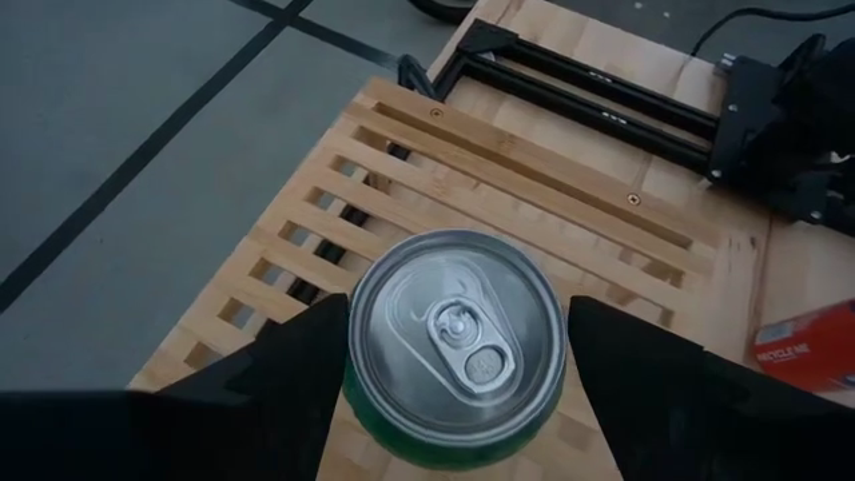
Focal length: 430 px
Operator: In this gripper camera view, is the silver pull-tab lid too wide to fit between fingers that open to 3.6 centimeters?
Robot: No.
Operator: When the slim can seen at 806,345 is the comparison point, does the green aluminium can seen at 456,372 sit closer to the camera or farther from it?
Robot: Closer.
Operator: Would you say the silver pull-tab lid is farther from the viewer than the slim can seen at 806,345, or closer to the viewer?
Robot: Closer.
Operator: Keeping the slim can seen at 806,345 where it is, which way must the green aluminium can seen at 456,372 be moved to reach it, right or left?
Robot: Right.
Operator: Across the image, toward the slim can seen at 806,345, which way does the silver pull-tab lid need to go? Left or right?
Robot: Right.
